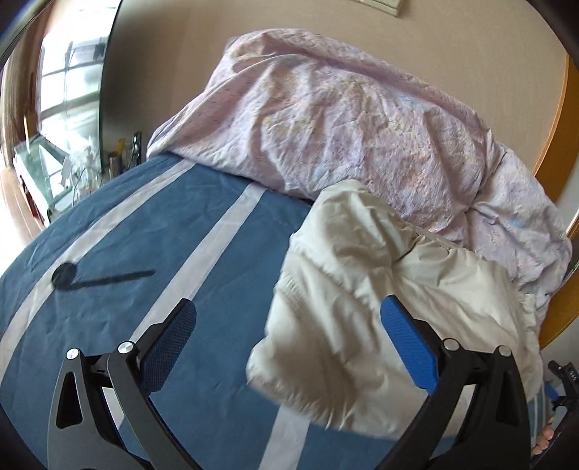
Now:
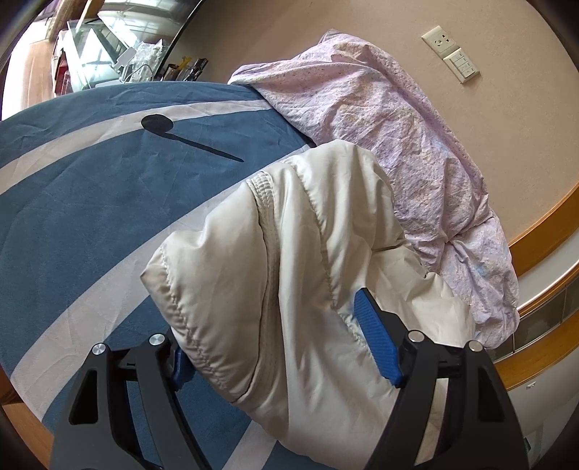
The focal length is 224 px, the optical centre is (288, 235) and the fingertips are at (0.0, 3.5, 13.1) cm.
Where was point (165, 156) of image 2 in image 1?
[76, 315]
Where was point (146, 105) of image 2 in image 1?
[52, 256]
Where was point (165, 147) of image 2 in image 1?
[74, 303]
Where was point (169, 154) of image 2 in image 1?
[79, 310]
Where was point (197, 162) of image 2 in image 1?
[104, 306]
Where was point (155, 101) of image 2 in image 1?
[59, 245]
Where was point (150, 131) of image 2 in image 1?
[60, 289]
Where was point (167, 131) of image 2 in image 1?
[72, 281]
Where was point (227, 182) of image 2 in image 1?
[137, 317]
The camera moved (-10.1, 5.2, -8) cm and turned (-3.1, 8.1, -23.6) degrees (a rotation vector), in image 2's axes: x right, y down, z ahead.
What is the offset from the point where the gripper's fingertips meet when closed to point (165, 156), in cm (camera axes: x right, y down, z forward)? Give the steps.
Same point in image 1: (76, 315)
Lens distortion: too large to triangulate
Depth by eye ≈ 16.9 cm
Right of the camera ≈ -11.0 cm
Down from the camera ≈ -7.0 cm
From the fingertips = (right, down, depth) - fingertips = (-11.0, -7.0, 16.9) - (0.0, 3.5, 13.1) = (-11.0, -10.5, 3.8) cm
Between the fingers? no
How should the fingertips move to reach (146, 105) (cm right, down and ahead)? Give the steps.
Same point in image 1: (52, 256)
Lens distortion: too large to triangulate
Depth by eye ≈ 17.6 cm
Right of the camera ≈ -15.6 cm
Down from the camera ≈ -14.3 cm
From the fingertips = (right, down, depth) - fingertips = (-15.6, -14.3, 17.6) - (0.0, 3.5, 13.1) = (-15.6, -17.8, 4.5) cm
Between the fingers? no
